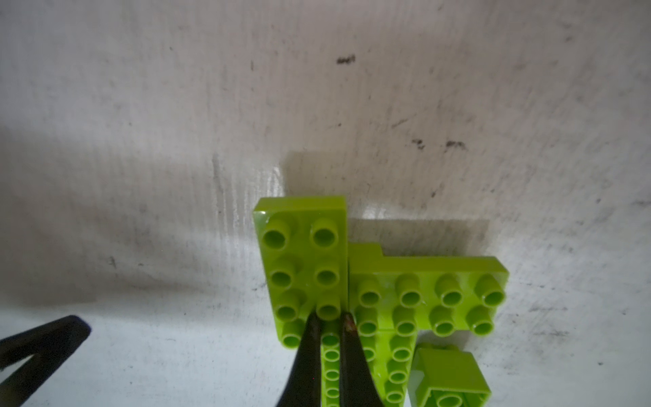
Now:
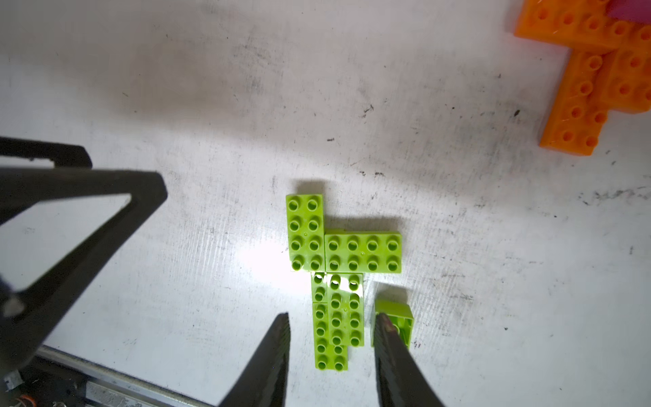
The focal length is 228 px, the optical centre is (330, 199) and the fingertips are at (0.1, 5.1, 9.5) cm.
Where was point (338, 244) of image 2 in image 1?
[379, 294]
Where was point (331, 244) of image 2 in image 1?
[365, 295]
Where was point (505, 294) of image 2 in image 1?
[619, 327]
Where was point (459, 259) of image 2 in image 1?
[567, 288]
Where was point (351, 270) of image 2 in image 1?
[401, 332]
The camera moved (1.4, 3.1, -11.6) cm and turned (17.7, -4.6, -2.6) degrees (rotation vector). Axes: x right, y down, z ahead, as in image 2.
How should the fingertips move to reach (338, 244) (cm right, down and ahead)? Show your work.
In image 1: (379, 294)
Lens distortion: small
Without the rotation = (379, 294) rotated by (-17.7, 4.6, 2.6) degrees = (404, 400)
Parallax in y = 400 - 244 = 156 px
Pixels from centre = 400 - 199 = 201 px
Depth = (focal length * move down - pixels from centre * move ahead) / parallax = (228 * 3.1 - 201 * (-11.6)) / 156 = (706.8 - (-2331.6)) / 156 = 3038.4 / 156 = 19.5 cm
Right of the camera: about 0.6 cm
Down from the camera: about 3.6 cm
From the fingertips = (right, down, depth) - fingertips = (0.6, 3.6, 19.5) - (0.1, 5.1, 9.5) = (0.5, -1.5, 10.0) cm
Would closing now pinch that exact spot? no
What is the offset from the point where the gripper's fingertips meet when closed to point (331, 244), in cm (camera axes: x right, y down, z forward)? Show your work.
In image 1: (365, 295)
Lens distortion: small
Without the rotation = (365, 295) rotated by (-17.7, 4.6, 2.6) degrees = (387, 399)
Parallax in y = 399 - 244 = 155 px
Pixels from centre = 399 - 199 = 200 px
Depth = (focal length * move down - pixels from centre * move ahead) / parallax = (228 * 3.1 - 200 * (-11.6)) / 155 = (706.8 - (-2320)) / 155 = 3026.8 / 155 = 19.5 cm
Right of the camera: about 0.0 cm
Down from the camera: about 3.6 cm
From the fingertips = (right, down, depth) - fingertips = (0.0, 3.6, 19.5) - (0.1, 5.1, 9.5) = (-0.1, -1.5, 10.0) cm
Would closing now pinch that exact spot? no
